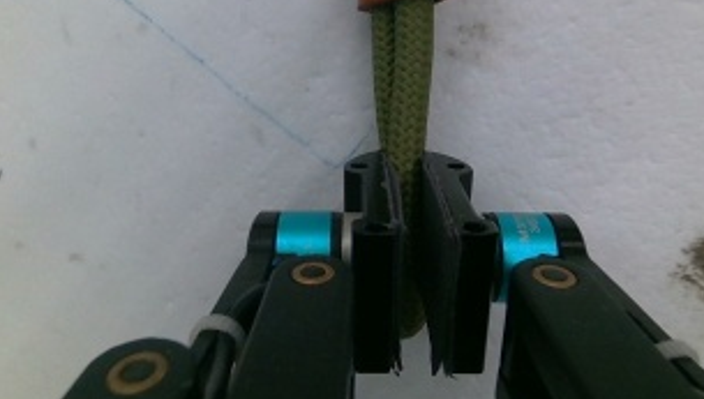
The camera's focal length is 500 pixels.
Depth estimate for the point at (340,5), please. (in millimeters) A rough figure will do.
114
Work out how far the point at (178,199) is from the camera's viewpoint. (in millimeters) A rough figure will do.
127
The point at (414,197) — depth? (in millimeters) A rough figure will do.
93
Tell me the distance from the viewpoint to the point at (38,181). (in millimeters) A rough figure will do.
132
